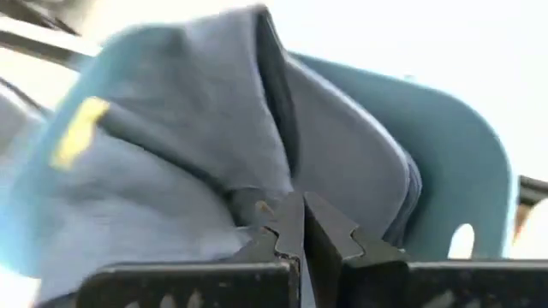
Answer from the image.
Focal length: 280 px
What's the distance from my viewpoint to point (176, 80)? Answer: ~18.6 cm
What's the distance from my viewpoint to point (221, 189)? Answer: ~19.7 cm
What's the distance from my viewpoint to point (347, 104)? Answer: ~16.8 cm
What's the distance from my viewpoint to point (235, 208)? Answer: ~19.6 cm
What's the distance from my viewpoint to point (268, 121)? Answer: ~17.3 cm
What's the distance from my viewpoint to point (50, 119)? Answer: ~18.3 cm
Tell me the distance from the camera to point (176, 81). Answer: ~18.6 cm
